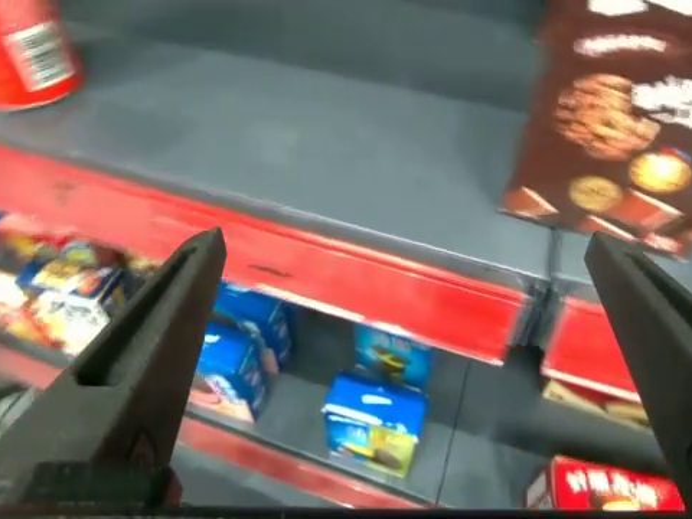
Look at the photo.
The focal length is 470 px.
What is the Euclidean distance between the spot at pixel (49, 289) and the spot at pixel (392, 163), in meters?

0.472 meters

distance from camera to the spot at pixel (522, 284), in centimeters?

21.5 centimeters

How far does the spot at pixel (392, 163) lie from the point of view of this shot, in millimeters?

272 millimeters

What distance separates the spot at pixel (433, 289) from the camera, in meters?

0.226 meters

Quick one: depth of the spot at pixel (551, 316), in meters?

0.217 meters

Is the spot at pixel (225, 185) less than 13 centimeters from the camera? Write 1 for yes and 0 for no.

0

